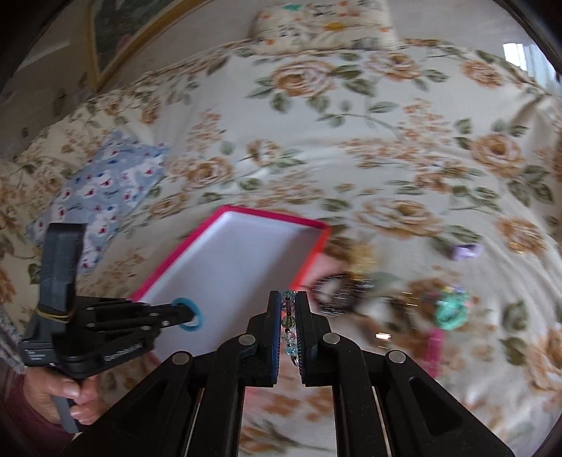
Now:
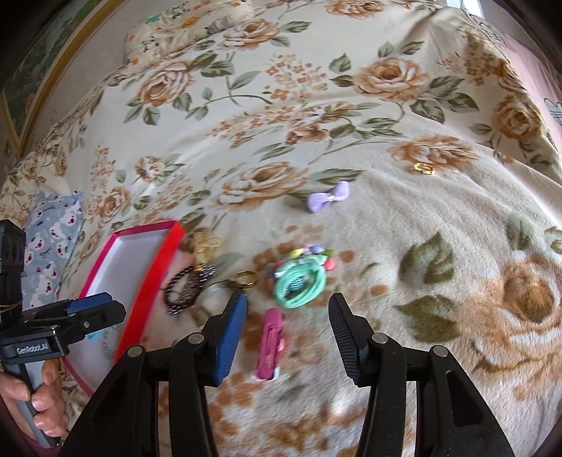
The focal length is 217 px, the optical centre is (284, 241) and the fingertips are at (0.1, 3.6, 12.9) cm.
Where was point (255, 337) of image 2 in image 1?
[417, 348]
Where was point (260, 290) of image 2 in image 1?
[418, 311]
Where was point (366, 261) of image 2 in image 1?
[486, 306]
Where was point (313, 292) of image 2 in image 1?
[460, 321]
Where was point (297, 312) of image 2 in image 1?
[447, 333]
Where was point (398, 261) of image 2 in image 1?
[501, 311]
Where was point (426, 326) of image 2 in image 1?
[512, 354]
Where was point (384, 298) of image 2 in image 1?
[493, 333]
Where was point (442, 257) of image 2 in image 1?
[522, 315]
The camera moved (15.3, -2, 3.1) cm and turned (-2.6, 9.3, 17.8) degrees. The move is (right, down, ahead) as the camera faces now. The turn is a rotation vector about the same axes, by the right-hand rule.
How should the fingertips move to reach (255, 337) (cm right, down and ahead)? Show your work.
Same point in image 1: (417, 348)
Lens distortion: too large to triangulate
Depth by eye ≈ 16.1 cm
Right of the camera ≈ -2.4 cm
Down from the camera ≈ 7.7 cm
From the fingertips = (right, down, depth) - fingertips = (-2.4, 7.7, 16.1) - (0.1, 3.6, 12.9) = (-2.5, 4.1, 3.2) cm
Between the fingers? no
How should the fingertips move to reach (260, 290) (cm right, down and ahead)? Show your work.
Same point in image 1: (418, 311)
Lens distortion: too large to triangulate
Depth by eye ≈ 19.2 cm
Right of the camera = (x - centre x) · depth / focal length = (260 - 284) · 19.2 / 217 = -2.1 cm
Down from the camera = (y - centre y) · depth / focal length = (290 - 241) · 19.2 / 217 = 4.3 cm
From the fingertips = (right, down, depth) - fingertips = (-2.1, 4.3, 19.2) - (0.1, 3.6, 12.9) = (-2.2, 0.7, 6.3) cm
Between the fingers? no
